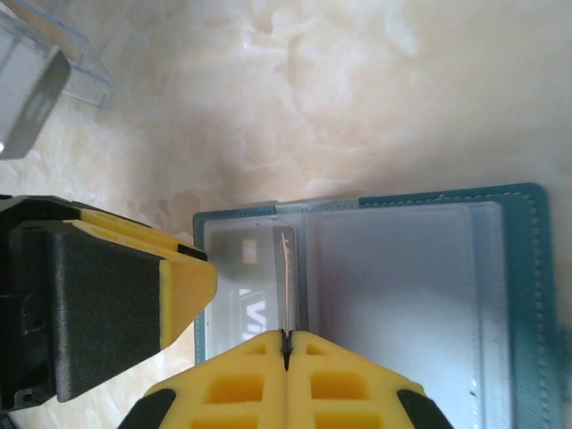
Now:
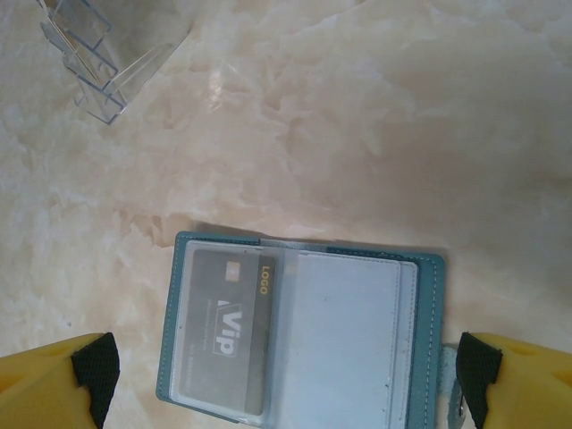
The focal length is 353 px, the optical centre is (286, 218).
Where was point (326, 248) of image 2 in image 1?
[358, 203]
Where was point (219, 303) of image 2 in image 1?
[241, 292]
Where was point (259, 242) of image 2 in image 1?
[275, 210]
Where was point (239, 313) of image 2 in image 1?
[263, 302]
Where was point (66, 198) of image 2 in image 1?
[80, 198]
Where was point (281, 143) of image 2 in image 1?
[282, 75]
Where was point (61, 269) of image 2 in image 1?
hidden
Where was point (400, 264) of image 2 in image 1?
[471, 207]
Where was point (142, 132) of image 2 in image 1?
[132, 107]
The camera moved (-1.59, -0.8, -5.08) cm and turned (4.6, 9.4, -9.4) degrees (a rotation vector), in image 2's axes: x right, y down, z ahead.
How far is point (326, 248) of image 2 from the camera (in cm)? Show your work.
Same point in image 1: (358, 203)
Lens distortion: small
Corrected for the turn = (358, 203) rotated by (-4.6, -9.4, 9.4) degrees = (299, 238)
Shift in x = 299 - 326 = -27 px
Pixels from centre = 299 - 286 = 13 px
Depth = (focal length * move right - pixels from centre * move ahead) / shift = (353 * (-1.59) - 13 * (-5.08)) / (-27) = (-561.27 - (-66.04)) / (-27) = -495.23 / (-27) = 18.3 cm
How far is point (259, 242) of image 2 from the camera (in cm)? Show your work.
Same point in image 1: (275, 210)
Lens distortion: small
Corrected for the turn = (275, 210) rotated by (-4.6, -9.4, 9.4) degrees = (216, 232)
Shift in x = 216 - 259 = -43 px
Pixels from centre = 216 - 286 = -70 px
Depth = (focal length * move right - pixels from centre * move ahead) / shift = (353 * (-1.59) - (-70) * (-5.08)) / (-43) = (-561.27 - 355.6) / (-43) = -916.87 / (-43) = 21.3 cm
